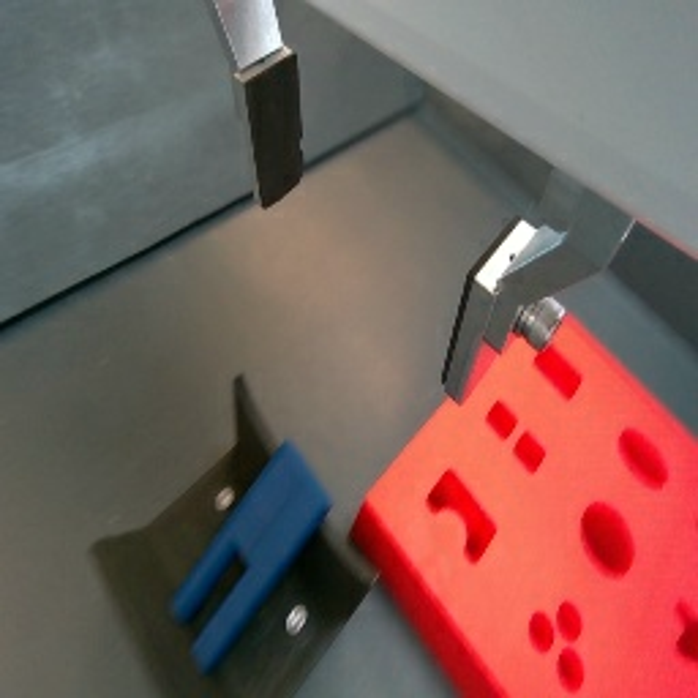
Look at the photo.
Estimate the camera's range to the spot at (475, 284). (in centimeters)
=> I'd estimate 10.2 cm.
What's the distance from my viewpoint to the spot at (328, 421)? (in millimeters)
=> Depth: 340 mm.
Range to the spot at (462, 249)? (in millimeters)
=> It's roughly 461 mm from the lens.
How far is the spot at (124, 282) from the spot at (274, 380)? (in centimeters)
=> roughly 14.7 cm
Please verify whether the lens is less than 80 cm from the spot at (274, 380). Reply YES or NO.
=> YES
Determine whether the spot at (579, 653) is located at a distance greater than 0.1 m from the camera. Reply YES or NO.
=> YES
